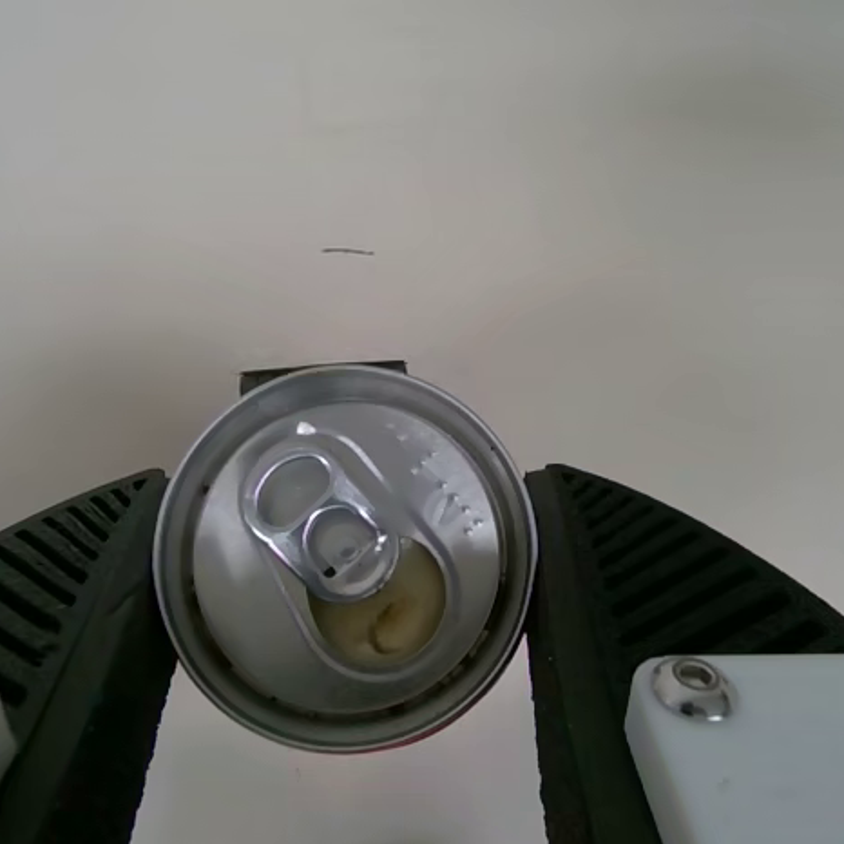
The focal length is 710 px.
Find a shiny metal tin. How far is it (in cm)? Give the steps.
Position in the image: (377, 466)
Edge pixels: (306, 746), (381, 370)
Size in the image = √((381 − 306)² + (746 − 370)²) = 383 px
Actual size ≈ 5.7 cm
Depth = focal length × actual size ÷ size in the image = 710 × 5.7 ÷ 383 = 10.6 cm
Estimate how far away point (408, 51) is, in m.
0.36
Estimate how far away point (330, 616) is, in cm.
10.3
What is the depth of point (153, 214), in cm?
31.6
